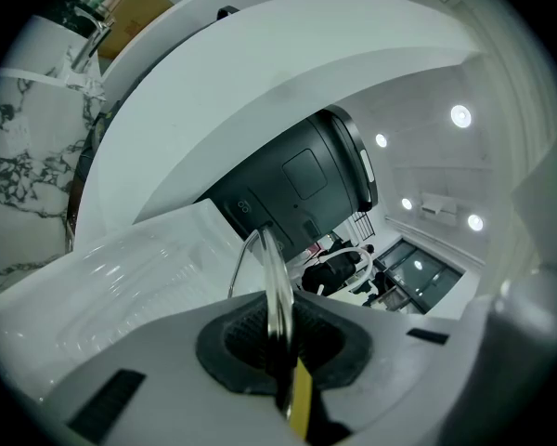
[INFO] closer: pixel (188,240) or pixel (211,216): Pixel (188,240).
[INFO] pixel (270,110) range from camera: 0.21 m.
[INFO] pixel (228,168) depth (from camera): 0.38 m.
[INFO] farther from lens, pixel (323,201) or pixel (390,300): Pixel (390,300).
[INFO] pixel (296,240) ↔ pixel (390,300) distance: 5.16 m.
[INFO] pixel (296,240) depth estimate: 0.61 m.
